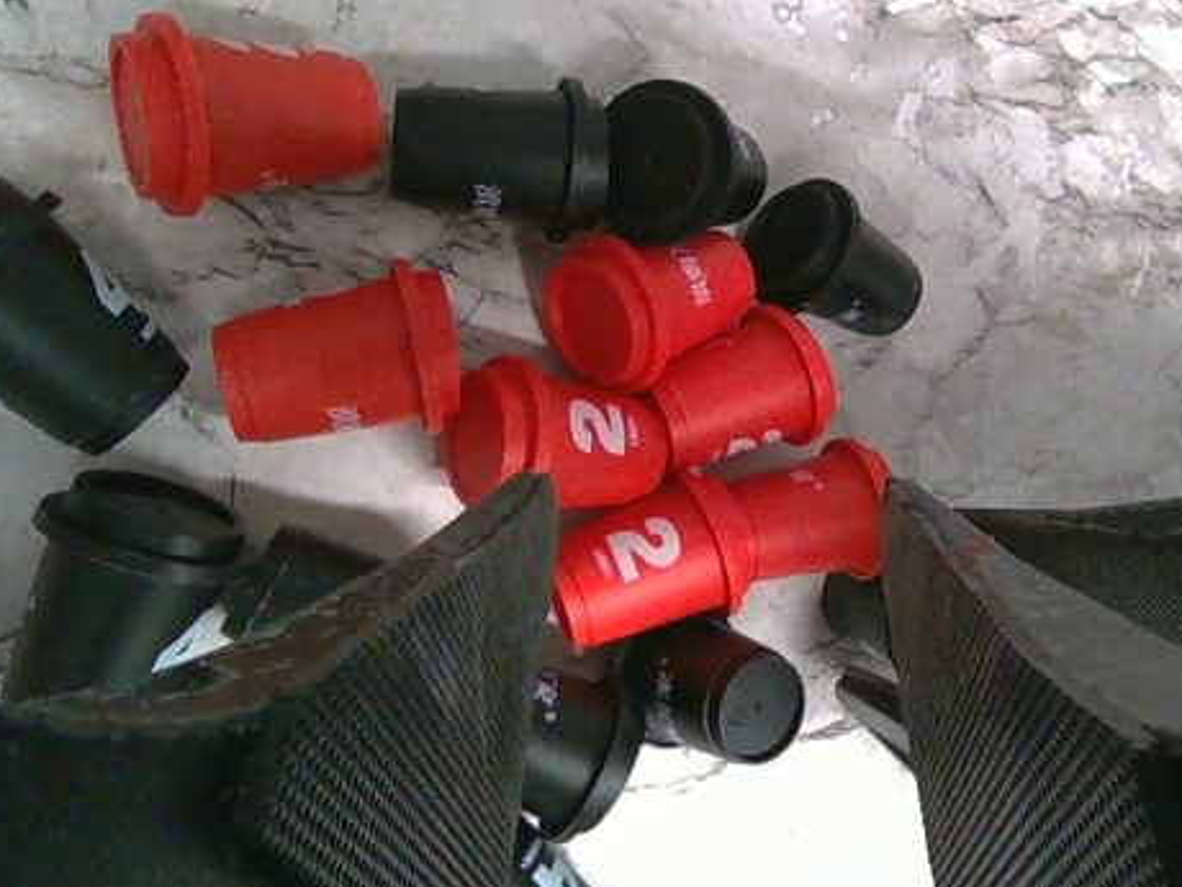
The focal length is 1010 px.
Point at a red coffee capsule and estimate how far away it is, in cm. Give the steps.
Location: (353, 358)
Endpoints: (217, 357), (455, 343)
Size in the image = √((455 − 217)² + (357 − 343)²) = 238 px
True size ≈ 4.3 cm
Distance = focal length × true size / size in the image = 1010 × 4.3 / 238 = 18.2 cm
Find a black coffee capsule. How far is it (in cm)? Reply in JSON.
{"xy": [11, 304], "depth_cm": 16.3}
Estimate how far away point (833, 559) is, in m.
0.249
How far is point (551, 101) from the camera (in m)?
0.212
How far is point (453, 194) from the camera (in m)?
0.210
